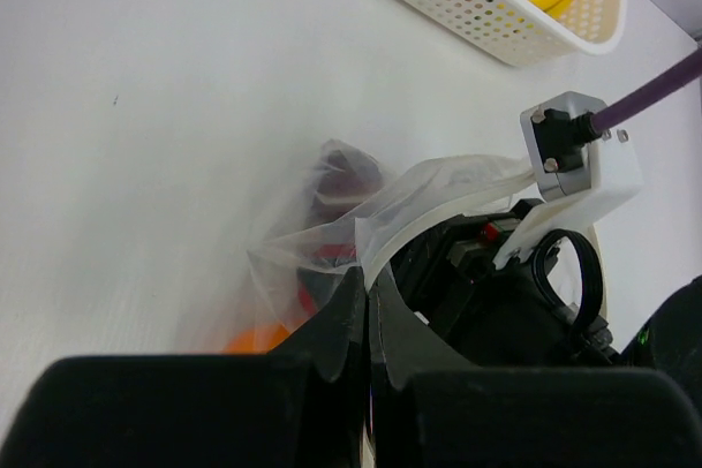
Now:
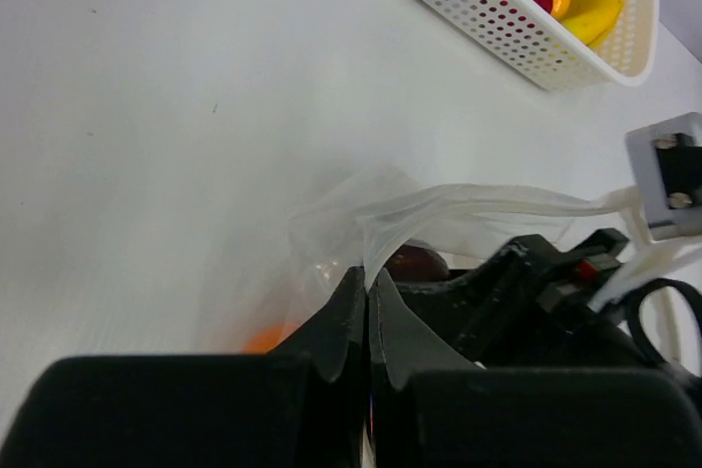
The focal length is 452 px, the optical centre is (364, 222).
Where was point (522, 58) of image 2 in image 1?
[478, 30]
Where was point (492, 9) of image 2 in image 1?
out of view
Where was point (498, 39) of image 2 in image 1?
[449, 12]
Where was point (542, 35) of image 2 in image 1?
[493, 2]
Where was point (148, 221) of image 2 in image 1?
[34, 228]
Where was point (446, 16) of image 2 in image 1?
out of view
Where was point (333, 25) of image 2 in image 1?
[257, 3]
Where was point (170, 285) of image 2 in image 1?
[63, 299]
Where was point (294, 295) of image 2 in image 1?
[218, 302]
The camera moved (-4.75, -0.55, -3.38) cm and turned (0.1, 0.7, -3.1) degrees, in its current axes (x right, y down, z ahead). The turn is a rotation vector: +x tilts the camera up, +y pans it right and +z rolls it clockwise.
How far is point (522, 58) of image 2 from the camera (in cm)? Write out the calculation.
Match in image 1: (478, 30)
Lens distortion: small
Corrected for the turn = (478, 30) rotated by (-0.1, -0.7, 3.1) degrees = (482, 38)
Disparity in x = 482 - 522 = -40 px
Pixels from centre = 482 - 364 = 118 px
Depth = (focal length * move right - pixels from centre * move ahead) / disparity = (452 * (-4.75) - 118 * (-3.38)) / (-40) = (-2147 - (-398.84)) / (-40) = -1748.16 / (-40) = 43.7 cm
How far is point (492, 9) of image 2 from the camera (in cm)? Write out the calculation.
Match in image 1: out of view, so can't triangulate
Depth ≈ 37.6 cm
